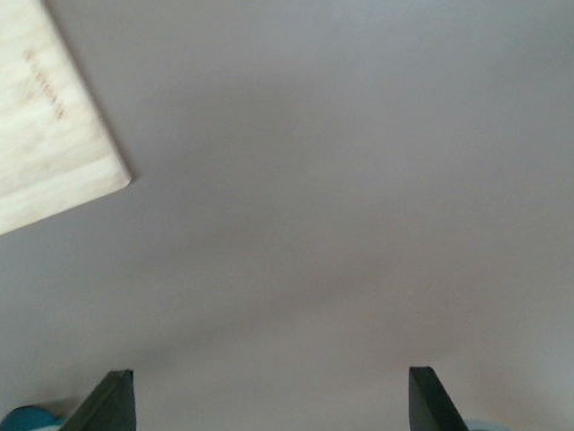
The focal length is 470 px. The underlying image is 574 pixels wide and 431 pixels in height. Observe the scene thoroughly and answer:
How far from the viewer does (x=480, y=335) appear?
56.6 cm

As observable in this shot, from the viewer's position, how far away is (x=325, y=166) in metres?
0.495

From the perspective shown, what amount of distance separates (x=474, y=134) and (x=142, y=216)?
367mm

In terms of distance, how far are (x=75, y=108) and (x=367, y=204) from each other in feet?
1.036

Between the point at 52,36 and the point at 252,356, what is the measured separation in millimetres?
412

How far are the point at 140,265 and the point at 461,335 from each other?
1.289 ft

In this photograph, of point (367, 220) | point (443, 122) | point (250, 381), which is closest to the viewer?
point (443, 122)

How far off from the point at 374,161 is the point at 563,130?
0.203m

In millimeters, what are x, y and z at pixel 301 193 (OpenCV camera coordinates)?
(16, -24, 505)

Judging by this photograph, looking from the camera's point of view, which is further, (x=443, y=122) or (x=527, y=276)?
(x=527, y=276)

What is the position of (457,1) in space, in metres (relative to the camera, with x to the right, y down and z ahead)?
(0.165, -0.206, 0.436)

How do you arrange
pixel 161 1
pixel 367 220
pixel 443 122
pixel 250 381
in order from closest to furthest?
pixel 161 1, pixel 443 122, pixel 367 220, pixel 250 381

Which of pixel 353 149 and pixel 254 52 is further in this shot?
pixel 353 149

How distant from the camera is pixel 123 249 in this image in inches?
20.87

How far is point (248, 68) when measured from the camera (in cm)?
46.0

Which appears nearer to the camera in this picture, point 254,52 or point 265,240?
point 254,52

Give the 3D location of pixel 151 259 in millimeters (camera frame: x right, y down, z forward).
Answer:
(-154, 50, 534)

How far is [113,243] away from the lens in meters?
0.528

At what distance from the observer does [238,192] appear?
505 millimetres

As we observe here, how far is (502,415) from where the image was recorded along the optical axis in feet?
1.997

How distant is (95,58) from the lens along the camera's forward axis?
0.460 metres

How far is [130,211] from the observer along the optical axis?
1.687ft

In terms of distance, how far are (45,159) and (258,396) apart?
377mm
